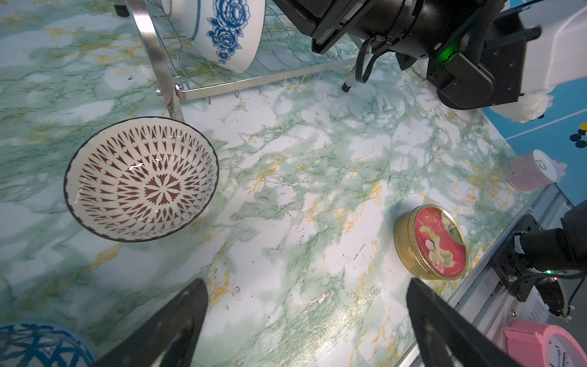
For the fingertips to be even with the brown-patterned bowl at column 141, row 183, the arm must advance 5.1 inches.
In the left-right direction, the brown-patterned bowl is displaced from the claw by 6.8 inches to the left.
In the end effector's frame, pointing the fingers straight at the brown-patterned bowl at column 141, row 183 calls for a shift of 6.8 inches to the left and 0.8 inches down.
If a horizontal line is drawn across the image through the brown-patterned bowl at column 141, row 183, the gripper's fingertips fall below it.
